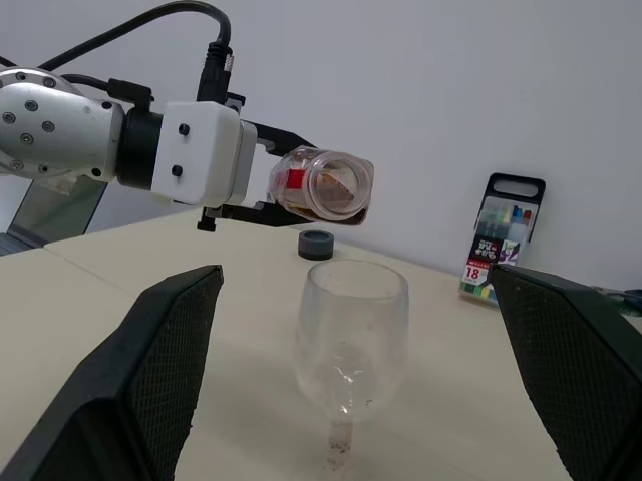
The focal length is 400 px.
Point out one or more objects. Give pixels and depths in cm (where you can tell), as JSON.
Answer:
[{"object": "marker pack", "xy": [500, 244], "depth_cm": 56.0}, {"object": "crinkled clear plastic bottle", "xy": [323, 185]}, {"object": "tabletop", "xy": [242, 422]}]

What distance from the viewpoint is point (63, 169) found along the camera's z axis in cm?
21.4

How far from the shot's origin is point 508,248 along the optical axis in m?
0.554

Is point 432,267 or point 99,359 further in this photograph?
point 432,267

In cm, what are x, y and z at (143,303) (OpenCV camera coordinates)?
(-3.2, 1.1, 7.3)

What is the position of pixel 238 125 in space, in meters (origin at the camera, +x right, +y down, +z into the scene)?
(-0.035, -0.053, 0.181)

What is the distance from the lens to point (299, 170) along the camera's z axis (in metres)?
0.225

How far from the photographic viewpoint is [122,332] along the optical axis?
6.6 cm

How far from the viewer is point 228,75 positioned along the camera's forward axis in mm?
220

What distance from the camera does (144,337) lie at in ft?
0.211

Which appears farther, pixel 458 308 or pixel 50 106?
pixel 458 308

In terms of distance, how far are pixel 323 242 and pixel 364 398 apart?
453 mm

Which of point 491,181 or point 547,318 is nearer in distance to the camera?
point 547,318

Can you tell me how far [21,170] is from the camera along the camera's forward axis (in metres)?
0.210

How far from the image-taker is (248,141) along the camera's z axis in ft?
0.624

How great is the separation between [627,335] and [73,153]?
23.8cm

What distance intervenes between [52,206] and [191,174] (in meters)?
0.893
